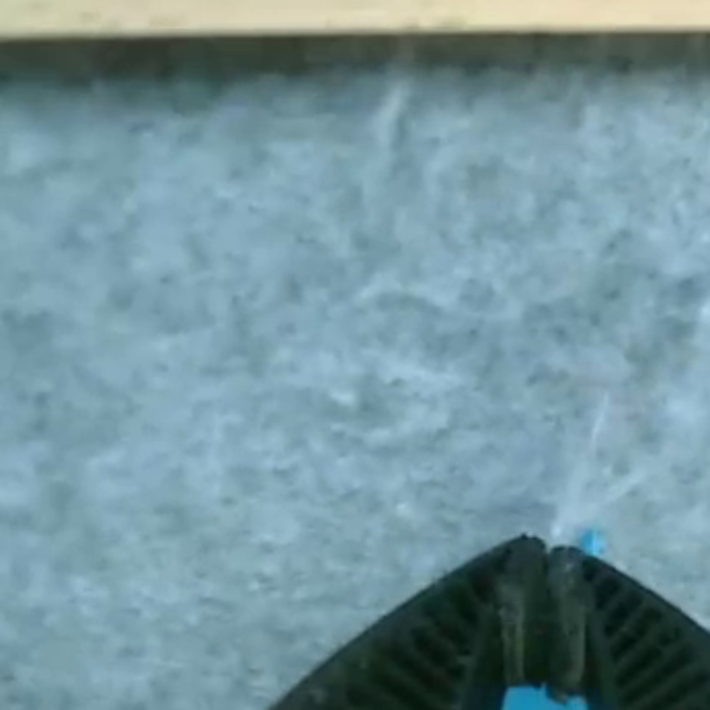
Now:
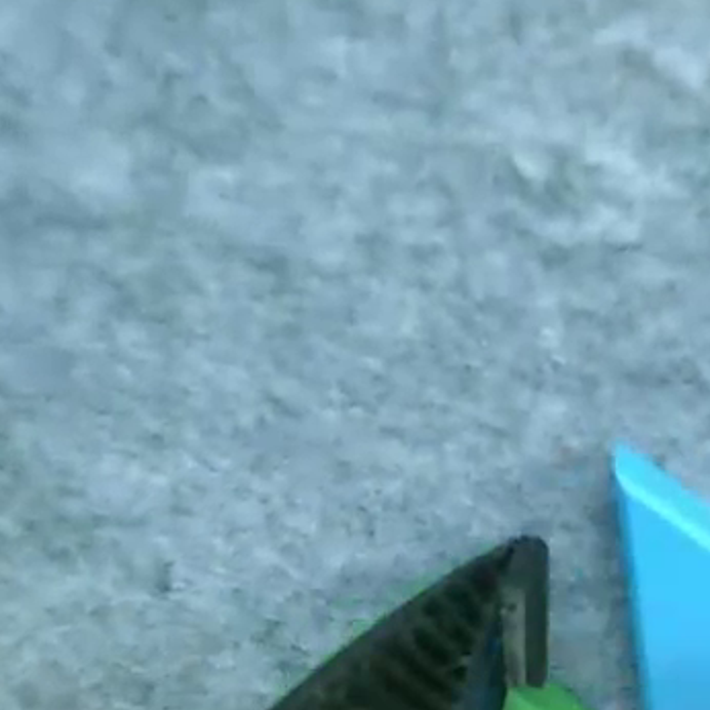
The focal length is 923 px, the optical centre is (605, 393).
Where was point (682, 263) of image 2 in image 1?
[491, 431]
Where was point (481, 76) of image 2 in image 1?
[279, 339]
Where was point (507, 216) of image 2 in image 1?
[338, 433]
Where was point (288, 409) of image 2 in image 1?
[216, 613]
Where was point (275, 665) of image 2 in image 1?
out of view
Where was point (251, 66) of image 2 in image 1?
[93, 378]
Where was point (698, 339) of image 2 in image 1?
[526, 481]
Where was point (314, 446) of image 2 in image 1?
[248, 634]
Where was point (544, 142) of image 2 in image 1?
[348, 373]
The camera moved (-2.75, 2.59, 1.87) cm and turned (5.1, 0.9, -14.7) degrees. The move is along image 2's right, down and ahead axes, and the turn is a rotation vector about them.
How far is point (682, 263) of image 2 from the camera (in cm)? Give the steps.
In image 1: (491, 431)
Lens distortion: small
Corrected for the turn = (491, 431) rotated by (-5.1, -0.9, 14.7) degrees = (459, 481)
Shift in x = 459 - 682 = -223 px
Pixels from centre = 459 - 605 = -146 px
Depth = (focal length × move right - pixels from centre × move ahead) / shift = (923 × (-2.75) - (-146) × 1.87) / (-223) = (-2538.25 - (-273.02)) / (-223) = -2265.23 / (-223) = 10.2 cm
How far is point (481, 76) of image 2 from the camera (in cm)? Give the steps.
In image 1: (279, 339)
Lens distortion: small
Corrected for the turn = (279, 339) rotated by (-5.1, -0.9, 14.7) degrees = (278, 337)
Shift in y = 337 - 76 = 261 px
Pixels from centre = 337 - 393 = -56 px
Depth = (focal length × move down - pixels from centre × move ahead) / shift = (923 × 2.59 - (-56) × 1.87) / 261 = (2390.57 - (-104.72)) / 261 = 2495.29 / 261 = 9.6 cm
